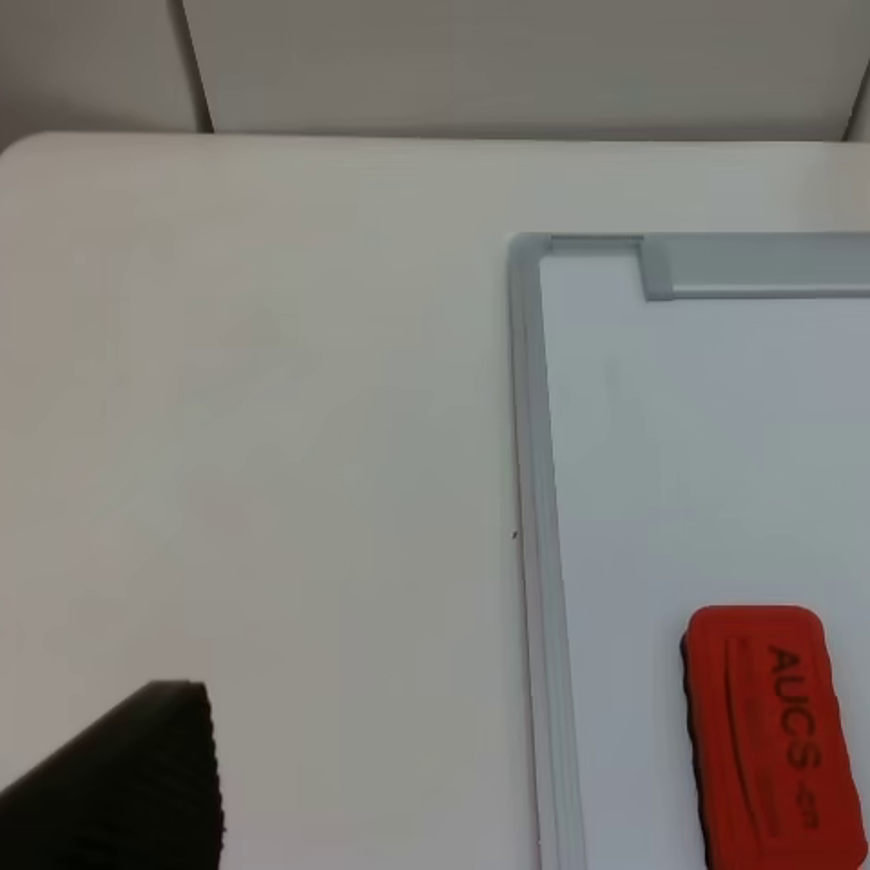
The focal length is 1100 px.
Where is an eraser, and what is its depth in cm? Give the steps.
Position in the image: (771, 733)
Endpoints: (693, 749), (842, 730)
Span in the image = √((842 − 693)² + (749 − 730)²) = 150 px
Actual span ≈ 5.7 cm
Distance from the camera = focal length × actual span / span in the image = 1100 × 5.7 / 150 = 41.8 cm
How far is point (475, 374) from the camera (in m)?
0.550
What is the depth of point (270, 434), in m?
0.521
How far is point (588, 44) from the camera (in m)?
0.632
